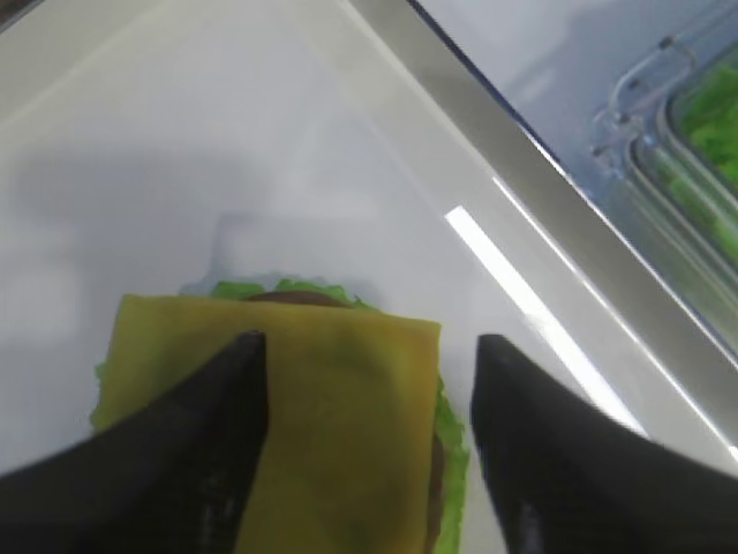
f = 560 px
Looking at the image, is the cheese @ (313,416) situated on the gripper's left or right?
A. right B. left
B

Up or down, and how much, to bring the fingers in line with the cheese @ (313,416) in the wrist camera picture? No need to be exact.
down: 0.02 m

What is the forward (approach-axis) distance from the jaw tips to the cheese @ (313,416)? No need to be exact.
0.01 m

